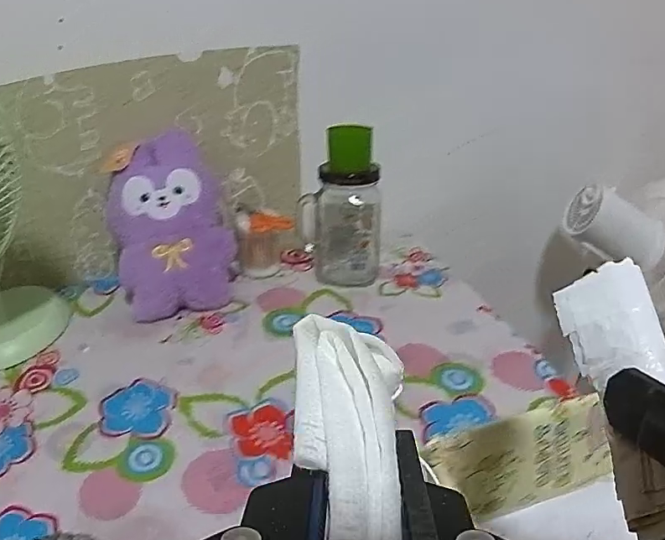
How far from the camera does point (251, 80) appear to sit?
625mm

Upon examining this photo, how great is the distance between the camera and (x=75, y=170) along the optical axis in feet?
1.973

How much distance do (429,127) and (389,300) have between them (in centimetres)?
28.6

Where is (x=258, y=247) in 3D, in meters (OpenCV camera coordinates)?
(-0.091, -0.028, 0.632)

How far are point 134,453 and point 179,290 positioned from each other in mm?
218

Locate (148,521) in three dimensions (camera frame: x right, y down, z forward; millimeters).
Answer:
(-132, 176, 319)

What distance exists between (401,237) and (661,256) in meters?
0.417

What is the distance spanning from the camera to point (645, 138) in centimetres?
84.4

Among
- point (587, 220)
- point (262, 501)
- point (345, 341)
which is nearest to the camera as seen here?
point (262, 501)

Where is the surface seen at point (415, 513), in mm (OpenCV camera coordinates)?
(14, 43, 83)

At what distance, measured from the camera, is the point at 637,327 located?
142mm

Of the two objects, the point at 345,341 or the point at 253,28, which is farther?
the point at 253,28

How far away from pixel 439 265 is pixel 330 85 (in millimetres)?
279

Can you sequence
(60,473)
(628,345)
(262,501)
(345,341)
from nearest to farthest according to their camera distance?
1. (262,501)
2. (345,341)
3. (628,345)
4. (60,473)

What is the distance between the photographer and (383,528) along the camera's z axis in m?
0.085

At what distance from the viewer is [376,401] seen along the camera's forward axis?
0.347ft

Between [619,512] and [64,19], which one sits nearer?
[619,512]

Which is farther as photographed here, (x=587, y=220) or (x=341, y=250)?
(x=587, y=220)

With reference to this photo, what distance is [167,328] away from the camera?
0.548 meters

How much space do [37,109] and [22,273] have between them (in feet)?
0.745

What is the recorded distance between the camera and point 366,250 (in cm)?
60.8

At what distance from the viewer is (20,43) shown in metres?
0.509

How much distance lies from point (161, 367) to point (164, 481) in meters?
0.150
